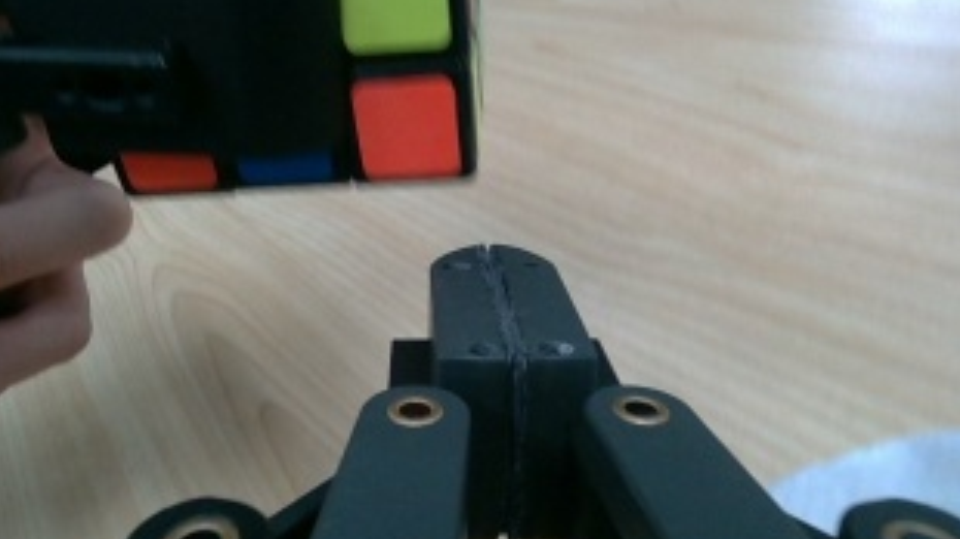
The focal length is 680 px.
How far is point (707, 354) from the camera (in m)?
0.183
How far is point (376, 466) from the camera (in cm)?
7.4
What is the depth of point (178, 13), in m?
0.064
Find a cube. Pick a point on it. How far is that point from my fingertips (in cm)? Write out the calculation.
Where the fingertips would meet: pixel (484, 302), depth ≈ 11.2 cm
Cube: pixel (397, 32), depth ≈ 7.7 cm
Ahead = object depth − fingertip depth = 7.7 − 11.2 = -3.5 cm
Right of the fingertips ≈ -1.3 cm
Down from the fingertips ≈ -3.3 cm
Distance = √(ahead² + right² + down²) = √((-3.5)² + (-1.3)² + (-3.3)²) = 5.0 cm
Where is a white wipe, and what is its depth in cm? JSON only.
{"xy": [955, 487], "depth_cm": 14.0}
